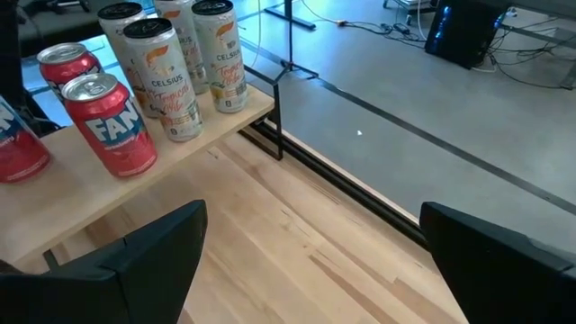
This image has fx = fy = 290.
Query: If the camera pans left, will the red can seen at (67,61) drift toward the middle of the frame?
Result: Yes.
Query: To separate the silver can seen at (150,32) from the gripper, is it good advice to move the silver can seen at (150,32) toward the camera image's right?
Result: No.
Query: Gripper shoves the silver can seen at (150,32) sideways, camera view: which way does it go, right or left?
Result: Left.
